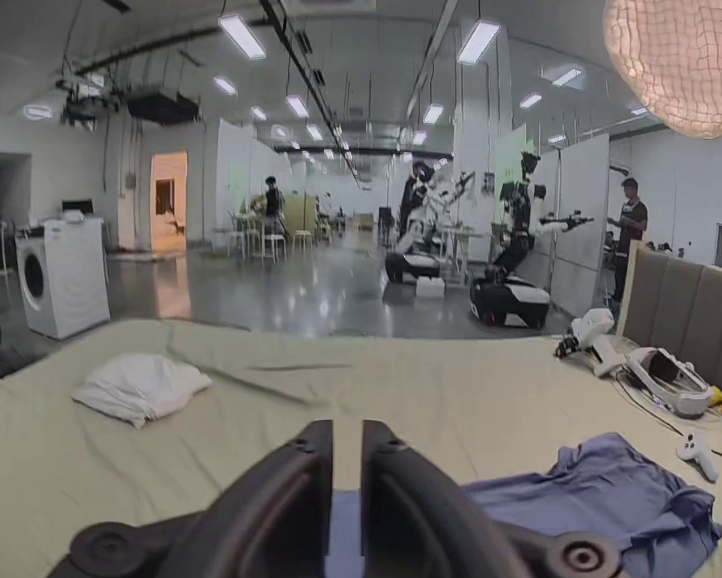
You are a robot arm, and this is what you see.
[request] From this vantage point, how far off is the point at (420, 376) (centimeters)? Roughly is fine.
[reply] 76 centimeters
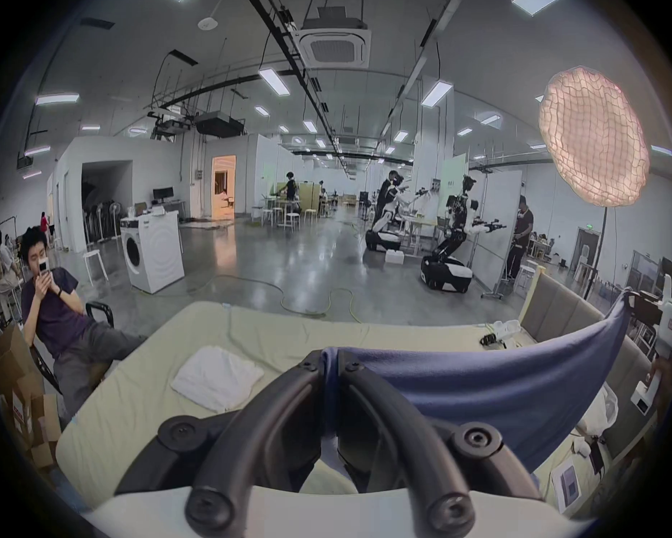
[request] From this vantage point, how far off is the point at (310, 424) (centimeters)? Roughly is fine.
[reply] 7 centimeters
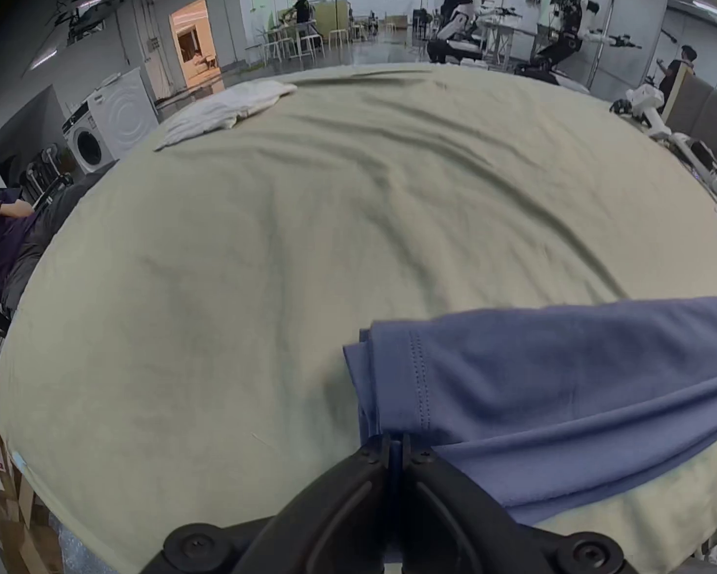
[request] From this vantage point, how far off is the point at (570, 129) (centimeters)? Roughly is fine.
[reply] 34 centimeters
